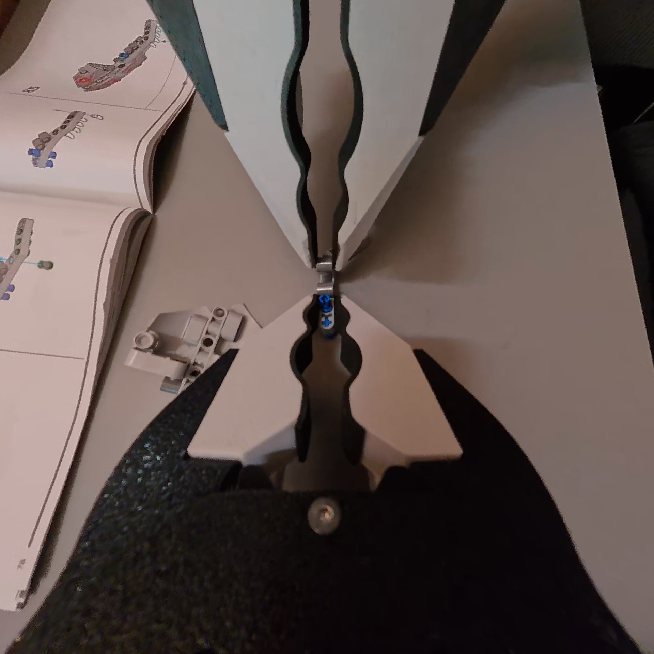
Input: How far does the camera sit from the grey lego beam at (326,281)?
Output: 0.15m.
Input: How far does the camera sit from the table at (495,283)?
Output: 0.16m.
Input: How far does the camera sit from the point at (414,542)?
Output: 0.05m.
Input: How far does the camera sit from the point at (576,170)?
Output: 0.18m.
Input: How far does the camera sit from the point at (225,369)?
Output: 0.09m.
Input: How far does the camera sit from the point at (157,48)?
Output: 0.20m.
